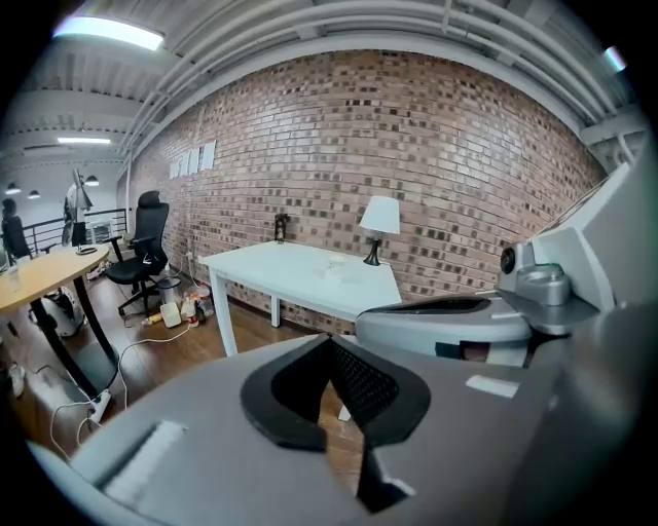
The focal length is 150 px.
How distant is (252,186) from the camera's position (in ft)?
3.652

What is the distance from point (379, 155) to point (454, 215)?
1.939 feet

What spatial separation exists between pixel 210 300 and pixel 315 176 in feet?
4.707

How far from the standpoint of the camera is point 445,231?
81.7 cm

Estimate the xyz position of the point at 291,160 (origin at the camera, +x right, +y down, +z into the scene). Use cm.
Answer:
(-26.4, -71.7, 98.2)

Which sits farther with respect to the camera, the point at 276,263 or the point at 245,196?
the point at 245,196

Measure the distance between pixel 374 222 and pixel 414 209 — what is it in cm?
33.3

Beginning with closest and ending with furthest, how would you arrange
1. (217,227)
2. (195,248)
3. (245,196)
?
1. (245,196)
2. (217,227)
3. (195,248)

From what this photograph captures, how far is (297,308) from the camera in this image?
1249mm

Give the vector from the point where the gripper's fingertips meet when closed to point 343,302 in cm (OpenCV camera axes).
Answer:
(3.8, 7.3, 34.6)

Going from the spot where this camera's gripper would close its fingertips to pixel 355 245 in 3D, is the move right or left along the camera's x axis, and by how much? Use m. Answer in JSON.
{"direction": "right", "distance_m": 0.166}

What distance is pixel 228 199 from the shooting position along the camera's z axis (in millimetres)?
1211

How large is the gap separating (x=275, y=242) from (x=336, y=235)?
43.5 centimetres

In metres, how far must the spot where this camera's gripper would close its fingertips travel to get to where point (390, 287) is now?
0.548

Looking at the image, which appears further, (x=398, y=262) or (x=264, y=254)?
(x=398, y=262)

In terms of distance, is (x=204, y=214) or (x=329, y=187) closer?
(x=329, y=187)

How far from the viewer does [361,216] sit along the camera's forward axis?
945 millimetres

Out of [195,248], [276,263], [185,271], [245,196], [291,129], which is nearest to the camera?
[276,263]

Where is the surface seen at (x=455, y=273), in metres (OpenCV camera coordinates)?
(0.834, 0.085, 0.847)

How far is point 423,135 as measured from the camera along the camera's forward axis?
28.19 inches

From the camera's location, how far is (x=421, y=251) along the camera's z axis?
888 millimetres

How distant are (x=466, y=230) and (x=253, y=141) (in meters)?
1.702

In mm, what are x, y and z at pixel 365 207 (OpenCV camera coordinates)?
(231, -336, 924)

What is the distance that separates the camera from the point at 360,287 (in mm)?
574

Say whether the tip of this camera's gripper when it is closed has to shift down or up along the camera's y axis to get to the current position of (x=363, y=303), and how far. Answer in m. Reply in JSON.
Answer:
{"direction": "down", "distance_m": 0.078}

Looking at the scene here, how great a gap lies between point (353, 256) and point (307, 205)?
46.1cm

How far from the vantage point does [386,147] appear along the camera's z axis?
31.56 inches
